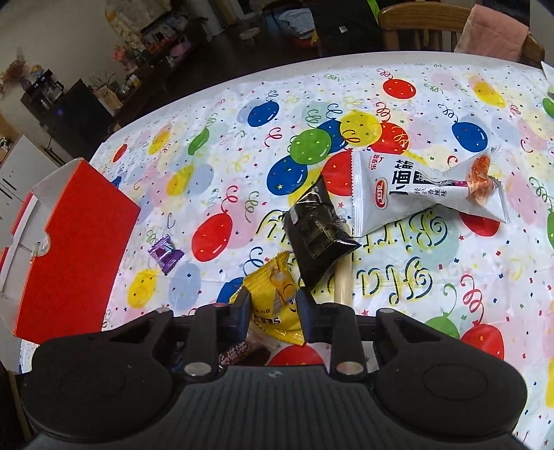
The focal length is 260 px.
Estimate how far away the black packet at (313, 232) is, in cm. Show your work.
Real size ≈ 3.8 cm
Opposite edges: (291, 245), (339, 218)
Size in pixels = sqrt((339 - 291)^2 + (245 - 218)^2) = 55 px
Depth = focal length * real size / size in pixels = 260 * 3.8 / 55 = 18.0 cm
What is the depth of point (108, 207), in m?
0.26
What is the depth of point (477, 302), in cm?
12.9
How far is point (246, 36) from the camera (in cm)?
231.9
